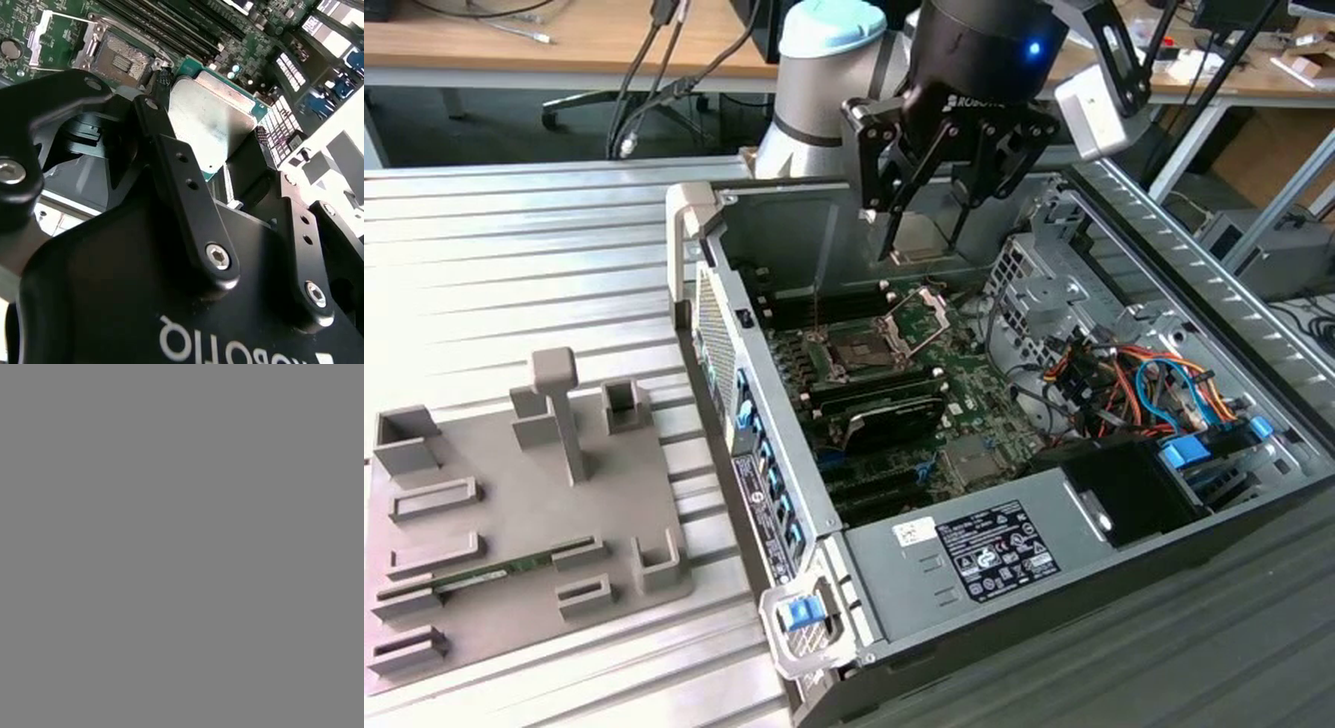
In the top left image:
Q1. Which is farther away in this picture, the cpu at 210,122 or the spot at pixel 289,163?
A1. spot at pixel 289,163

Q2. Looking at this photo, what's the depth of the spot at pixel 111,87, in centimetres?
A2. 36.1

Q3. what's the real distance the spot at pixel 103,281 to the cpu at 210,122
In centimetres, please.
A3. 10.6

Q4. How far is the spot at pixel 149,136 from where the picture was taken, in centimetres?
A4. 9.9

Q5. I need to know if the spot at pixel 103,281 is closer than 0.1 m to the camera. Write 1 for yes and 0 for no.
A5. 1

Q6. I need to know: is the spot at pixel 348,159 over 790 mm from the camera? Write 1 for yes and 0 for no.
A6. 0

